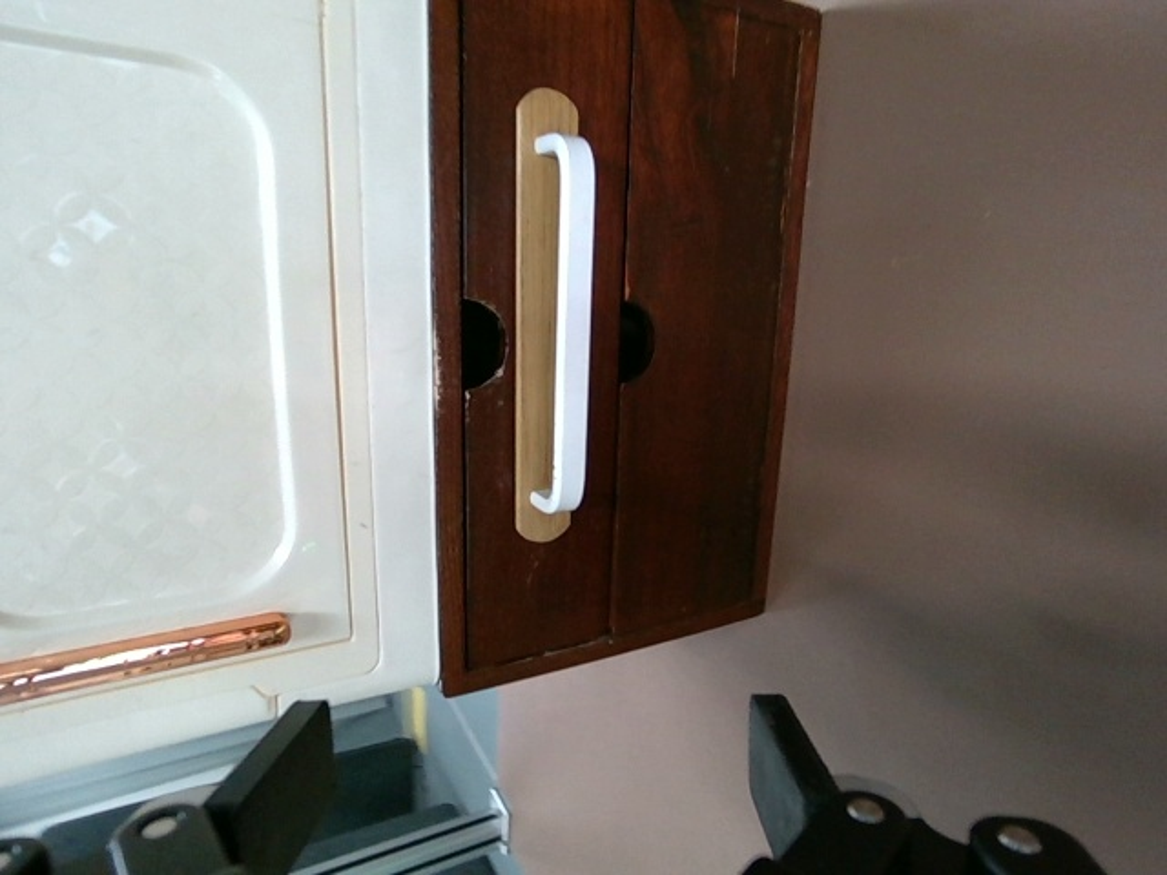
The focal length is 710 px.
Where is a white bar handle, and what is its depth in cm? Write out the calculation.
Pixel: (568, 321)
Edge pixels: (560, 511), (565, 134)
Size in the image = √((565 - 560)² + (511 - 134)²) = 377 px
True size ≈ 16.2 cm
Depth = focal length × true size / size in the image = 710 × 16.2 / 377 = 30.5 cm
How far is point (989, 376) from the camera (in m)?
0.299
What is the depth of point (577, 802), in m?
0.739
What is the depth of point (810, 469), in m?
0.396
